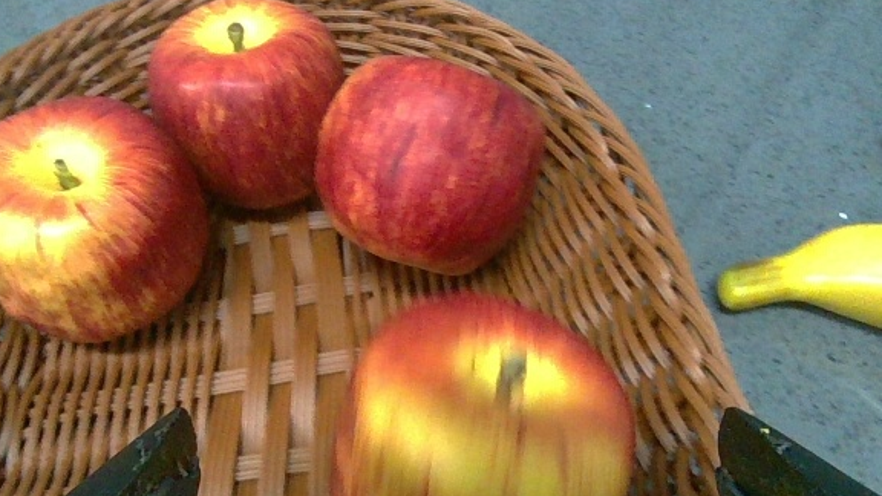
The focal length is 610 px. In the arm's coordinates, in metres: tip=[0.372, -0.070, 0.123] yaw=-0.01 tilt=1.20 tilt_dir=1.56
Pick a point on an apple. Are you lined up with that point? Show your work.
Apple: pixel (77, 207)
Where the gripper would land if lowered straight down: (439, 447)
Gap right in the picture ≈ -0.094 m
Gap up in the picture ≈ 0.072 m
Picture right, in the arm's axes = (cos(yaw), sin(yaw)) = (cos(-0.01), sin(-0.01)) = (1.000, -0.010)
Picture up, in the arm's axes = (-sin(yaw), cos(yaw)) = (0.010, 1.000)
Move = gap right × picture right + gap up × picture up = -0.094 × (1.000, -0.010) + 0.072 × (0.010, 1.000) = (-0.093, 0.073) m
New position = tip + move = (0.372, -0.070) + (-0.093, 0.073) = (0.279, 0.003) m
Length of the move = √((-0.093)² + 0.073²) = 0.118 m
Lined up (within 0.02 m)? 0.118 ≥ 0.02, so no
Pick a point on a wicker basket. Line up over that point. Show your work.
Wicker basket: pixel (13, 411)
Where the gripper would land if lowered straight down: (439, 447)
Gap right in the picture ≈ -0.129 m
Gap up in the picture ≈ 0.044 m
Picture right, in the arm's axes = (cos(yaw), sin(yaw)) = (cos(-0.01), sin(-0.01)) = (1.000, -0.010)
Picture up, in the arm's axes = (-sin(yaw), cos(yaw)) = (0.010, 1.000)
Move = gap right × picture right + gap up × picture up = -0.129 × (1.000, -0.010) + 0.044 × (0.010, 1.000) = (-0.129, 0.045) m
New position = tip + move = (0.372, -0.070) + (-0.129, 0.045) = (0.243, -0.025) m
Length of the move = √((-0.129)² + 0.045²) = 0.137 m
Lined up to begin with (within 0.02 m)? 0.137 ≥ 0.02, so no
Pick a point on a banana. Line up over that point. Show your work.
Banana: pixel (832, 273)
Where the gripper would land if lowered straight down: (439, 447)
Gap right in the picture ≈ 0.153 m
Gap up in the picture ≈ 0.098 m
Picture right, in the arm's axes = (cos(yaw), sin(yaw)) = (cos(-0.01), sin(-0.01)) = (1.000, -0.010)
Picture up, in the arm's axes = (-sin(yaw), cos(yaw)) = (0.010, 1.000)
Move = gap right × picture right + gap up × picture up = 0.153 × (1.000, -0.010) + 0.098 × (0.010, 1.000) = (0.154, 0.096) m
New position = tip + move = (0.372, -0.070) + (0.154, 0.096) = (0.526, 0.026) m
Length of the move = √(0.154² + 0.096²) = 0.181 m
Lined up to begin with (within 0.02 m)? 0.181 ≥ 0.02, so no
